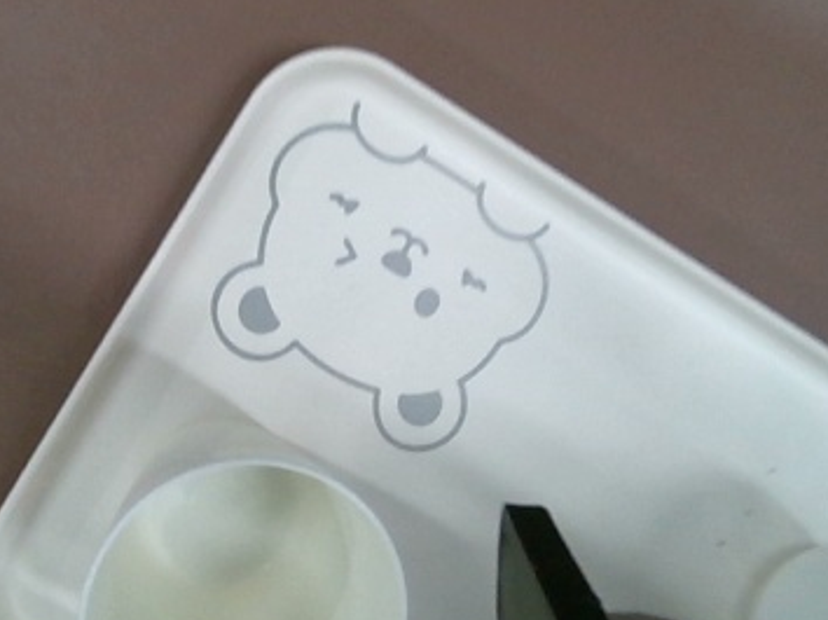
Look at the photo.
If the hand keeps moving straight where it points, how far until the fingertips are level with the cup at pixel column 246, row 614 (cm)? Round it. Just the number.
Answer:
10
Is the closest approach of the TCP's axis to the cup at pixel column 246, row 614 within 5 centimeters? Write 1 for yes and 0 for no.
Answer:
0
